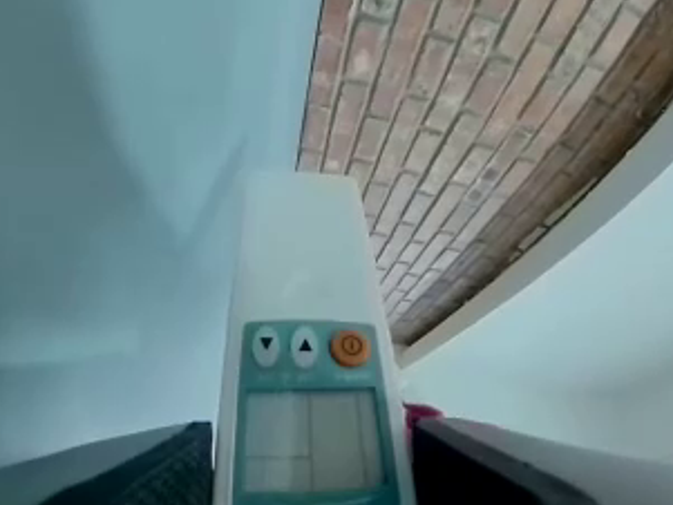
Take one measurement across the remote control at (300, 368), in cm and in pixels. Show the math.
Physical size ~ 5.0 cm
Opposite edges: (224, 368), (396, 368)
Apparent size = 396 - 224 = 172 px
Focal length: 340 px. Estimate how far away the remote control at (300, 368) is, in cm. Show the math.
Distance from the camera = focal length * physical size / apparent size = 340 * 5.0 / 172 = 9.9 cm
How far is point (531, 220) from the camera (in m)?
0.779
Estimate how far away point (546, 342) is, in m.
1.118
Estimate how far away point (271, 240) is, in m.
0.112
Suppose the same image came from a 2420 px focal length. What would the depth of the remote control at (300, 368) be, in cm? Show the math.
Distance from the camera = focal length * physical size / apparent size = 2420 * 5.0 / 172 = 70.3 cm
